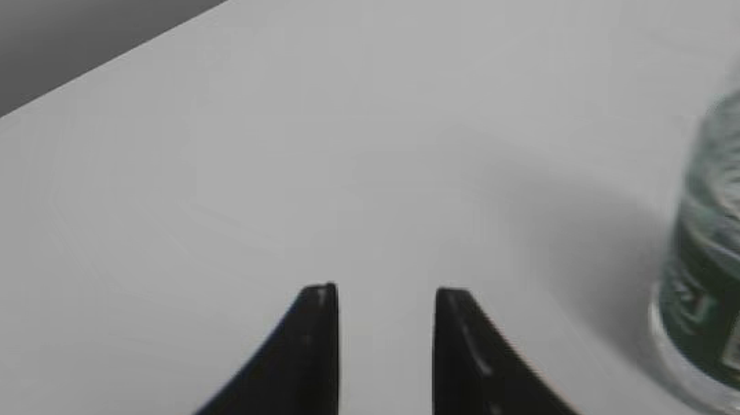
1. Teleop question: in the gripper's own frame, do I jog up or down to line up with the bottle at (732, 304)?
down
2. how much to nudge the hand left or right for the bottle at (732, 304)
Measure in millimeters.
right by 88
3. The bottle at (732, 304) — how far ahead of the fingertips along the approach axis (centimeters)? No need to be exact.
5
